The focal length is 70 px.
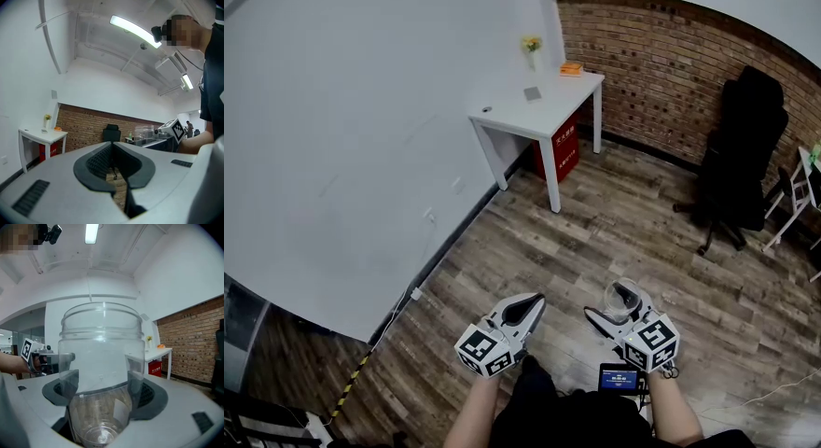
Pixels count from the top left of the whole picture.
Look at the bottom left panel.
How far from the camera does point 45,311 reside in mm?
935

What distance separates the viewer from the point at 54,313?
3.282 ft

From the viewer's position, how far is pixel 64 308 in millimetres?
1082

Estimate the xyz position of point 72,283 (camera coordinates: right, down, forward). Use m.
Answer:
(-0.889, -1.249, 1.138)

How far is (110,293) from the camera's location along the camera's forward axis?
1.391 metres

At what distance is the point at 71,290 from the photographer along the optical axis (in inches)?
44.20

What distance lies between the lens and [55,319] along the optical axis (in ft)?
3.287

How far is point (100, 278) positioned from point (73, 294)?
2.776 ft

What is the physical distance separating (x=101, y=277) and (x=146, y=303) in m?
1.388

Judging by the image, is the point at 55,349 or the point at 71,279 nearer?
the point at 55,349

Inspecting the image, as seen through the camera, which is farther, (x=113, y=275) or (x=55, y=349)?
(x=113, y=275)

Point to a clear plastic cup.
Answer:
(101, 368)

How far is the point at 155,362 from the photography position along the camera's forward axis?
114.9 centimetres

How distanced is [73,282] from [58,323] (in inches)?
42.36

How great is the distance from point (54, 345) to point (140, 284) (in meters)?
2.607

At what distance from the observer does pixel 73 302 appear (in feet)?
3.771

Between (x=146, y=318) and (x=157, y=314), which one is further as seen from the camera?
(x=146, y=318)

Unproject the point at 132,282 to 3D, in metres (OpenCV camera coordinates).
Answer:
(0.661, -1.600, 1.680)
